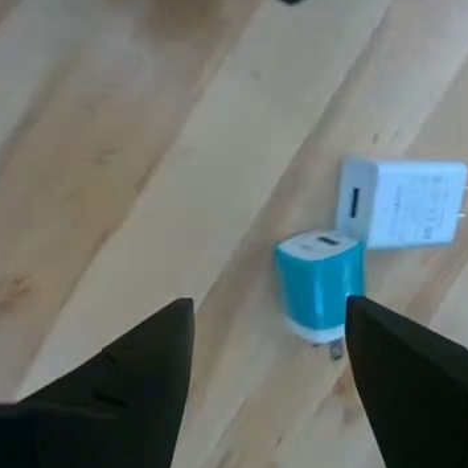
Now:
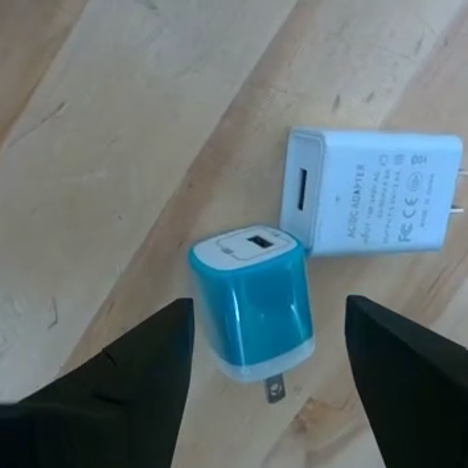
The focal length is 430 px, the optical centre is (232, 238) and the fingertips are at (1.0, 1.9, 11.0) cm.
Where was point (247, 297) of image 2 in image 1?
[325, 279]
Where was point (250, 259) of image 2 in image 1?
[325, 253]
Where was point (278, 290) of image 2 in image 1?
[343, 274]
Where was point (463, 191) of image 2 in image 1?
[465, 201]
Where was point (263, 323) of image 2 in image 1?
[334, 297]
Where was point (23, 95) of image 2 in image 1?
[168, 140]
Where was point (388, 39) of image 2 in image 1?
[409, 92]
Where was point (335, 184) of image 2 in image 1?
[382, 199]
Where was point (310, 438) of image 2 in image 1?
[347, 397]
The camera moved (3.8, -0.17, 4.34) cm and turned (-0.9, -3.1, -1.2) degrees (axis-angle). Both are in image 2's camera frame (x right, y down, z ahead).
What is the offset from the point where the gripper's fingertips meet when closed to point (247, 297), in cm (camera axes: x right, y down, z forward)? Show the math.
Match in image 1: (325, 279)
Lens distortion: small
With the camera's turn undone = (325, 279) rotated by (0.9, 3.1, 1.2) degrees = (349, 275)
Parallax in x = 349 - 247 = 102 px
Pixels from centre = 349 - 232 = 117 px
Depth = (focal length * move right - pixels from centre * move ahead) / parallax = (430 * 3.8 - 117 * 4.34) / 102 = (1634 - 507.78) / 102 = 1126.22 / 102 = 11.0 cm
Right of the camera = (x - centre x) * depth / focal length = (247 - 232) * 11.0 / 430 = 0.4 cm
Down from the camera = (y - centre y) * depth / focal length = (297 - 238) * 11.0 / 430 = 1.5 cm
Offset = (right, down, depth) - fingertips = (0.4, 1.5, 11.0) - (1.0, 1.9, 11.0) = (-0.6, -0.4, 0.0) cm
Between the fingers? yes
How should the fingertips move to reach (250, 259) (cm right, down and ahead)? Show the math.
Match in image 1: (325, 253)
Lens distortion: small
With the camera's turn undone = (325, 253) rotated by (0.9, 3.1, 1.2) degrees = (349, 249)
Parallax in x = 349 - 250 = 99 px
Pixels from centre = 349 - 232 = 117 px
Depth = (focal length * move right - pixels from centre * move ahead) / parallax = (430 * 3.8 - 117 * 4.34) / 99 = (1634 - 507.78) / 99 = 1126.22 / 99 = 11.4 cm
Right of the camera = (x - centre x) * depth / focal length = (250 - 232) * 11.4 / 430 = 0.5 cm
Down from the camera = (y - centre y) * depth / focal length = (259 - 238) * 11.4 / 430 = 0.6 cm
Offset = (right, down, depth) - fingertips = (0.5, 0.6, 11.4) - (1.0, 1.9, 11.0) = (-0.5, -1.3, 0.4) cm
Between the fingers? maybe
